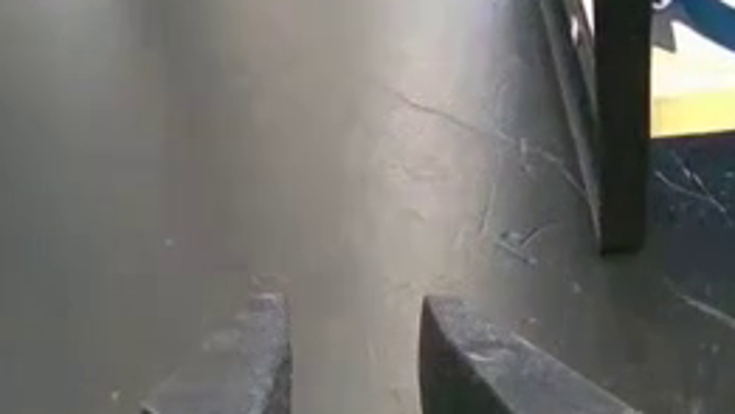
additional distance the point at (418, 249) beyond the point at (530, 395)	152 mm.
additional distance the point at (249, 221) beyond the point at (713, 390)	51 mm.
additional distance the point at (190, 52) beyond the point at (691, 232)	82 mm.
